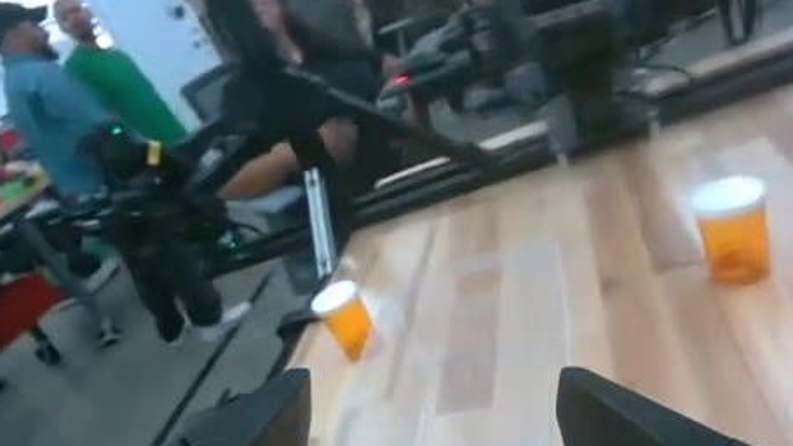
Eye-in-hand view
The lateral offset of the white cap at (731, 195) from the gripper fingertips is 22.4 centimeters right.
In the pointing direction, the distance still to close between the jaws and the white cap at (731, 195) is 28.5 centimeters.
